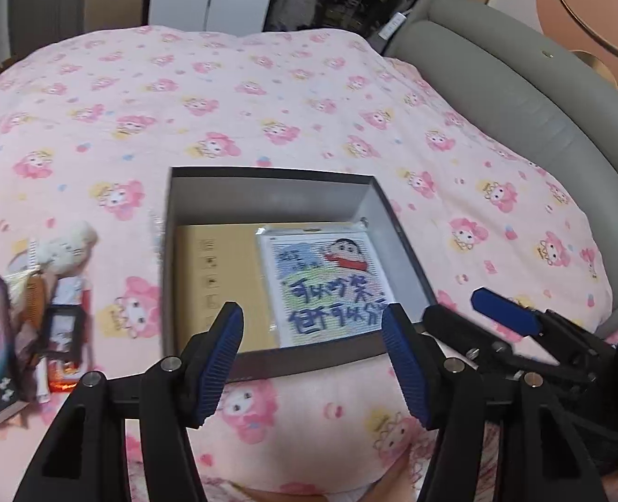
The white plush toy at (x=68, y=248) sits 285 mm from the camera.
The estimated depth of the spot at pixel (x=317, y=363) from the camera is 316 mm.
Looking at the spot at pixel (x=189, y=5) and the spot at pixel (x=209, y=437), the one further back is the spot at pixel (x=189, y=5).
